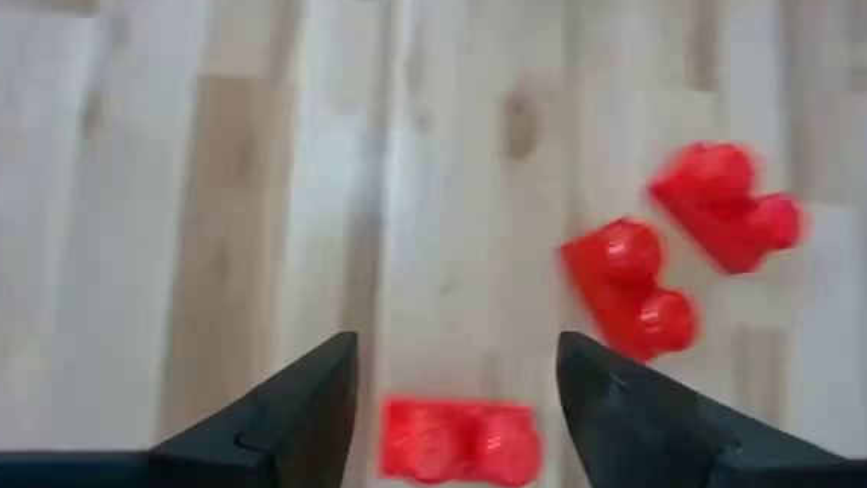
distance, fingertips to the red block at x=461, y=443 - 10 cm
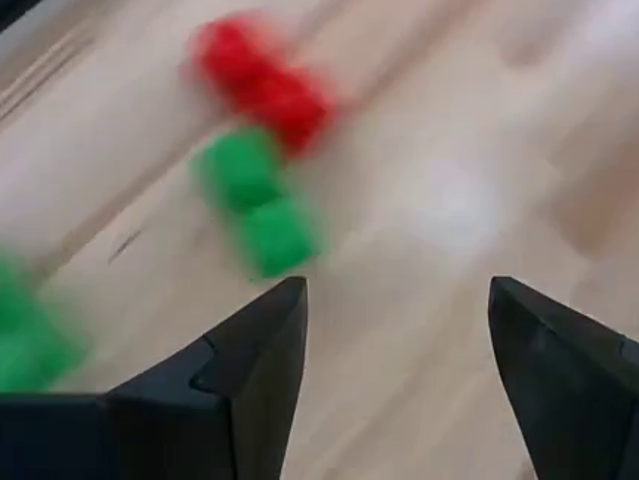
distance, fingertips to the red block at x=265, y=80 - 13 cm
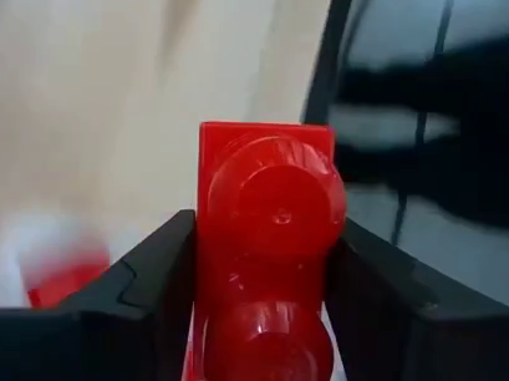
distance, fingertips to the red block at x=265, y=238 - 3 cm
